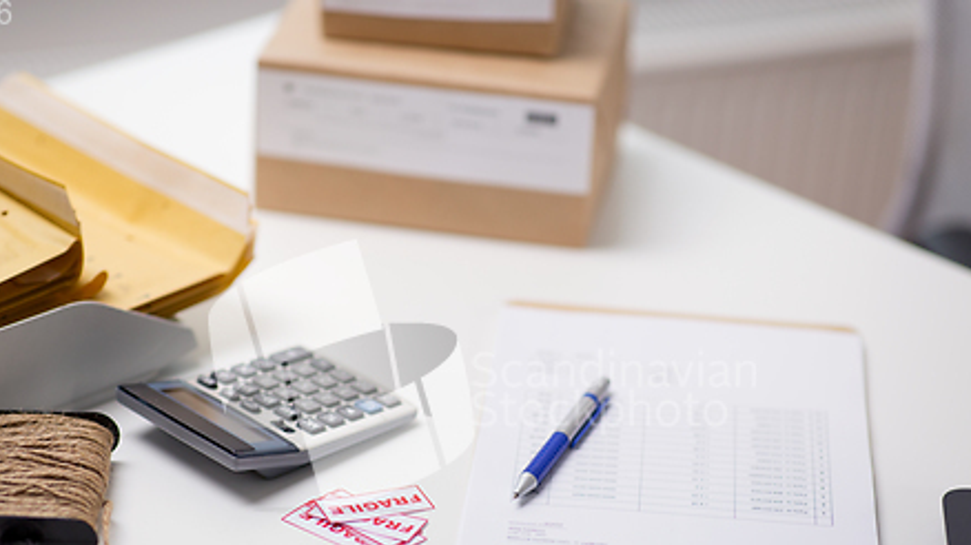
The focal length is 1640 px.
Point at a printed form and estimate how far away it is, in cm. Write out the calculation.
Location: (677, 450)
Edges: (482, 428), (872, 477)
Size in pixels = √((872 - 482)² + (477 - 428)²) = 393 px
True size ≈ 21.6 cm
Distance = focal length · true size / size in pixels = 1640 · 21.6 / 393 = 90.1 cm
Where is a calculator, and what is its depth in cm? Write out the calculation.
Location: (271, 410)
Edges: (125, 406), (415, 410)
Size in pixels = √((415 - 125)² + (410 - 406)²) = 290 px
True size ≈ 15.9 cm
Distance = focal length · true size / size in pixels = 1640 · 15.9 / 290 = 89.9 cm
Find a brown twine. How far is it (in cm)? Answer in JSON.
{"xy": [41, 472], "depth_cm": 80.9}
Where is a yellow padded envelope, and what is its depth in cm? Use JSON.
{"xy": [127, 200], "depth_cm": 103.9}
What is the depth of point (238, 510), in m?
0.853
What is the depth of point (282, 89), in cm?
114.7
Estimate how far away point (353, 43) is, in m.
1.169
